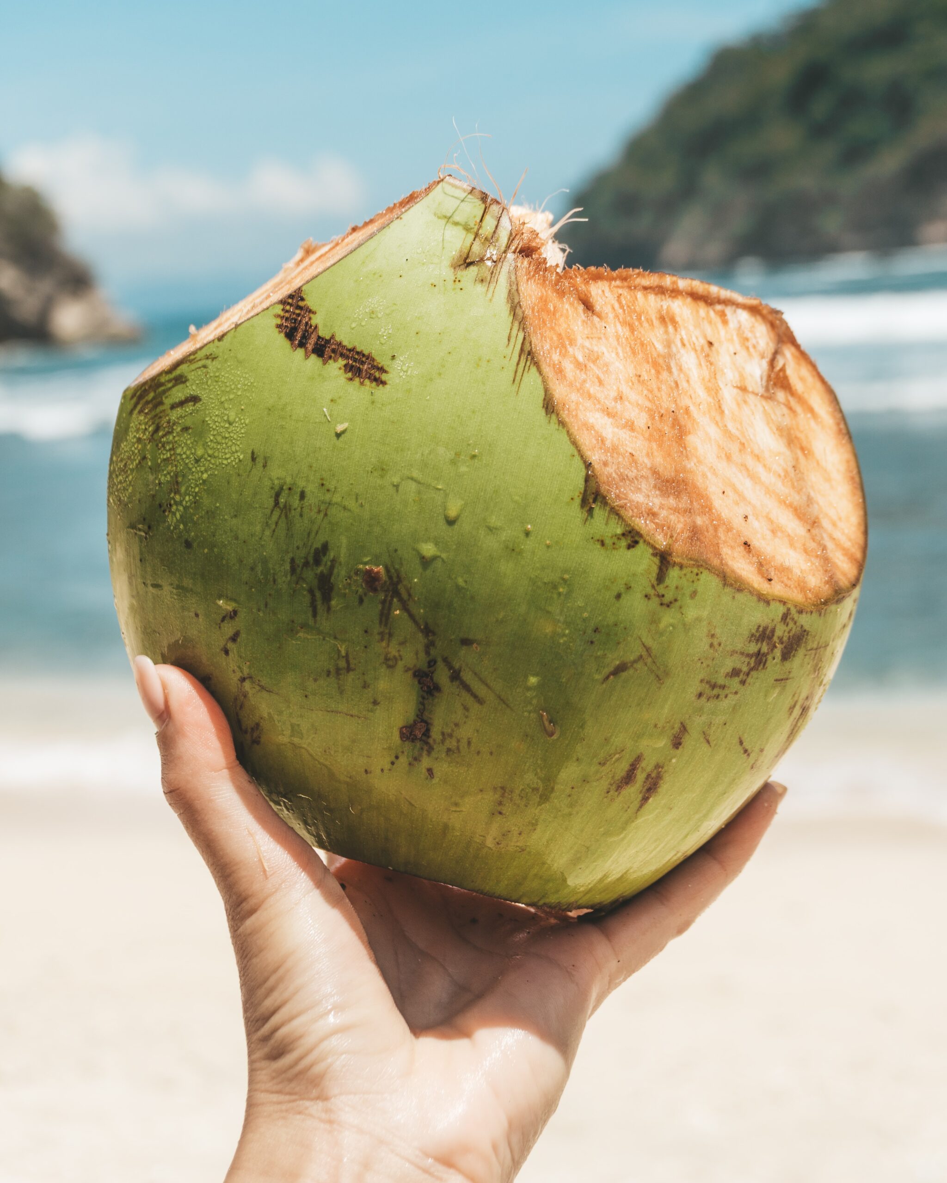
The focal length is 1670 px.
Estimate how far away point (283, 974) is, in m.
0.418
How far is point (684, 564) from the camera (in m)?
0.380
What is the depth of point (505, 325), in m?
0.381
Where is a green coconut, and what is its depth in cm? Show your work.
Pixel: (494, 550)
Edge pixels: (121, 420), (831, 668)
Span in the image = √((831 - 121)² + (668 - 420)²) = 752 px
Real span ≈ 17.5 cm
Depth = focal length × real span / span in the image = 1670 × 17.5 / 752 = 38.9 cm
